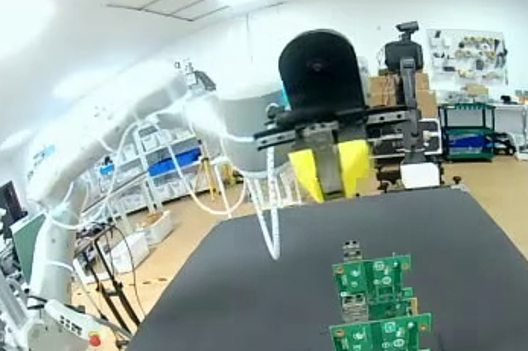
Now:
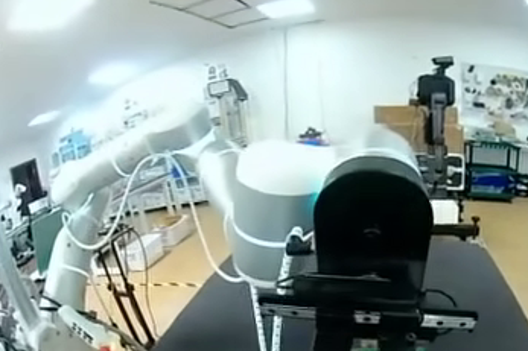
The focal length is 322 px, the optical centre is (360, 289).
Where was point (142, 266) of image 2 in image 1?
[129, 267]
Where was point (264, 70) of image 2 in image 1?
[228, 59]
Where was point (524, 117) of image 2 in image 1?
[495, 77]
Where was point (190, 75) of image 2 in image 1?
[156, 73]
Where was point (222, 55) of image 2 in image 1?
[186, 49]
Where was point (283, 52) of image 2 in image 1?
[247, 38]
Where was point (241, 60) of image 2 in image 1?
[204, 51]
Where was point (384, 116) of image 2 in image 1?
hidden
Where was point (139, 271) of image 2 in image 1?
[126, 272]
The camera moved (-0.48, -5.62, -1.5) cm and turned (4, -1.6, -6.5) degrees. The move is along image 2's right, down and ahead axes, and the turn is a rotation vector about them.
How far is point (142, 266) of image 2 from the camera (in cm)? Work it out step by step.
Match in image 1: (129, 267)
Lens distortion: too large to triangulate
Depth by eye ≈ 259.9 cm
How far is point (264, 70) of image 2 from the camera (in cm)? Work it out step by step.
Match in image 1: (228, 59)
Lens distortion: too large to triangulate
Depth by eye ≈ 330.7 cm
